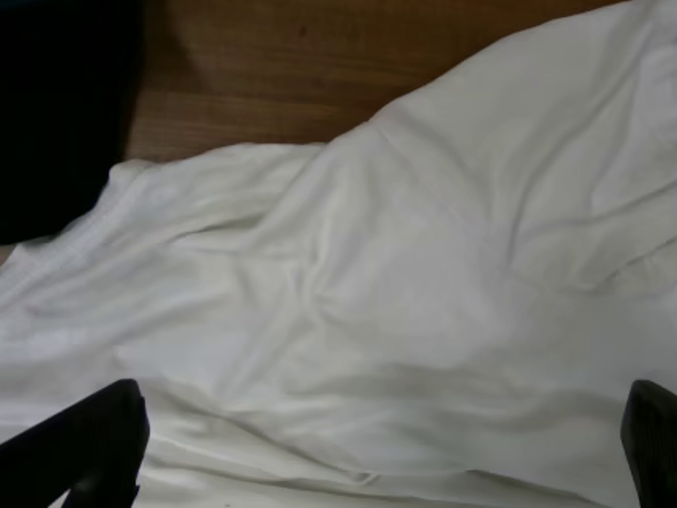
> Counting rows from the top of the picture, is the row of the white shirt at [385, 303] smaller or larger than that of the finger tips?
smaller
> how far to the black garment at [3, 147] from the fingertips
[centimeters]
approx. 20.2 cm
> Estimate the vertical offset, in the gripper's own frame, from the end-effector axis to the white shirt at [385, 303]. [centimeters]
7.6 cm down
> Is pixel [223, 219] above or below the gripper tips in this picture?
above
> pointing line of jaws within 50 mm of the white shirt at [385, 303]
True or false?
false
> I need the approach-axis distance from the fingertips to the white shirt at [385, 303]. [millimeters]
approx. 143 mm
